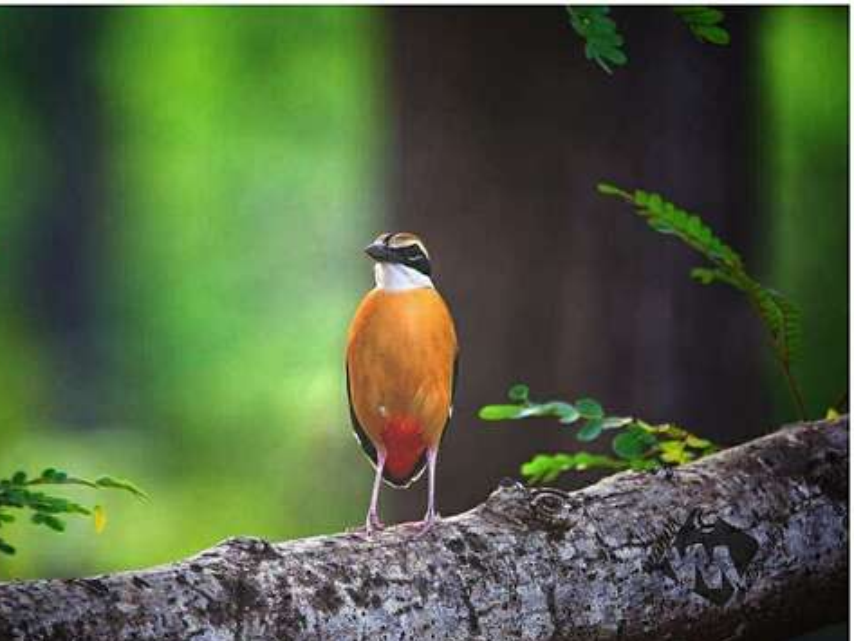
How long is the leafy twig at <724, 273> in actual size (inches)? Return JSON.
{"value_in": 6.7}
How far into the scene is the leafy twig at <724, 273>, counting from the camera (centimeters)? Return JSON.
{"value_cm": 107.0}
